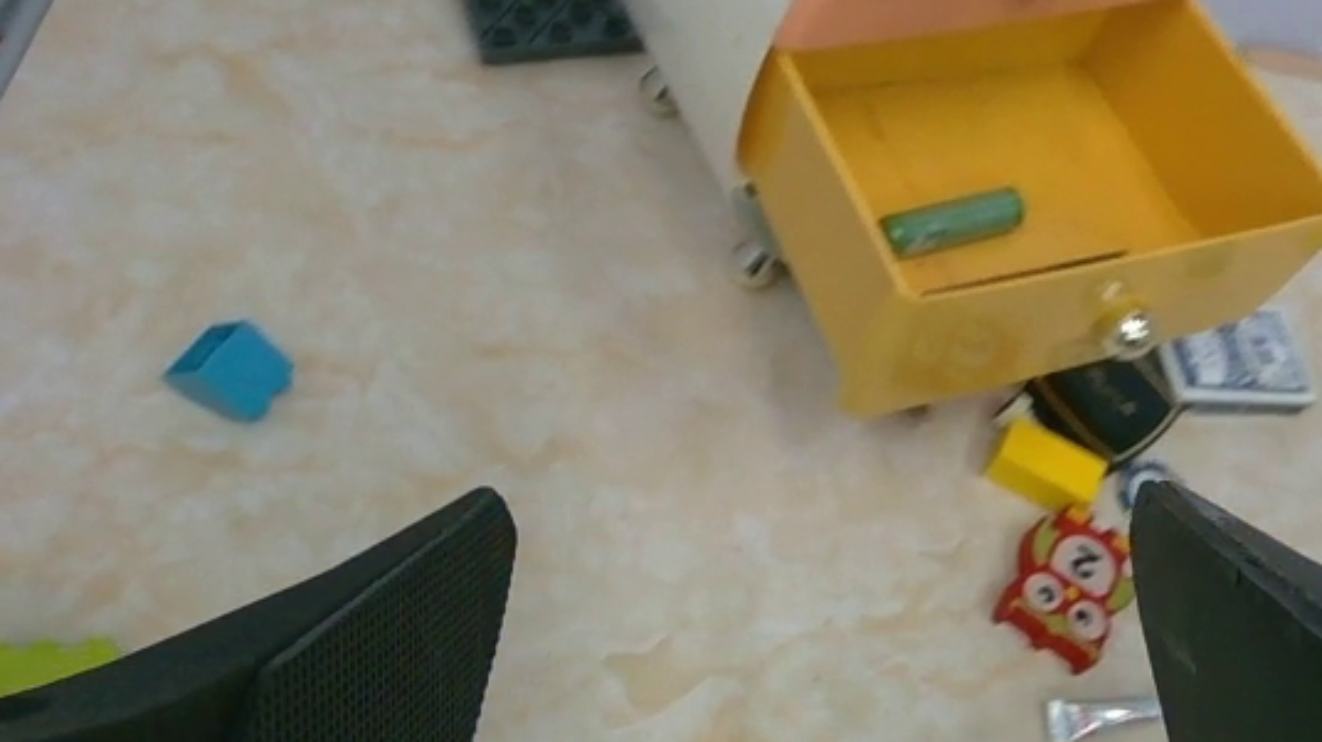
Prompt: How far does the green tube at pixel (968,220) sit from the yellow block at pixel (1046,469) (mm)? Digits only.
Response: 132

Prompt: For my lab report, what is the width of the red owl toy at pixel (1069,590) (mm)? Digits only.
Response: 51

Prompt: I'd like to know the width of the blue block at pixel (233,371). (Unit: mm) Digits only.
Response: 42

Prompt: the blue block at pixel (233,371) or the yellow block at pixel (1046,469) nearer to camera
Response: blue block

